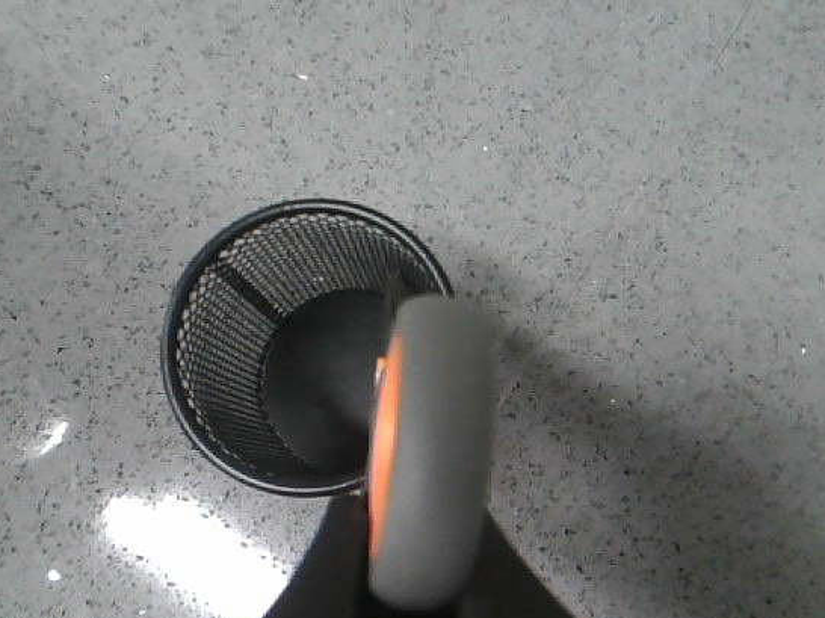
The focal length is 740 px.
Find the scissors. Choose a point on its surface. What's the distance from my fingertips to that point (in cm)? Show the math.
Where the fingertips would meet: at (412, 547), depth ≈ 11.7 cm
Scissors: at (425, 455), depth ≈ 7.4 cm
Ahead = object depth - fingertip depth = 7.4 - 11.7 = -4.3 cm
Right of the fingertips ≈ 0.1 cm
Down from the fingertips ≈ -2.1 cm
Straight-line distance = sqrt(ahead^2 + right^2 + down^2) = sqrt((-4.3)^2 + 0.1^2 + (-2.1)^2) = 4.8 cm
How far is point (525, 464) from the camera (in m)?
0.297
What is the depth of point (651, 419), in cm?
29.8
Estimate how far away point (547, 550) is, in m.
0.290
